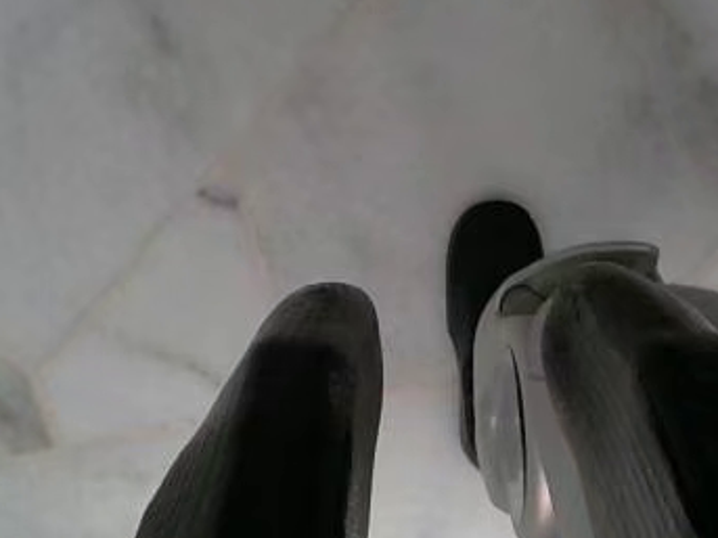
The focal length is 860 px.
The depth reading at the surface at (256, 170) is 64.5 cm.
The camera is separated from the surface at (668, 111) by 61.4 cm.
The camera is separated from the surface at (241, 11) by 63.8 cm.
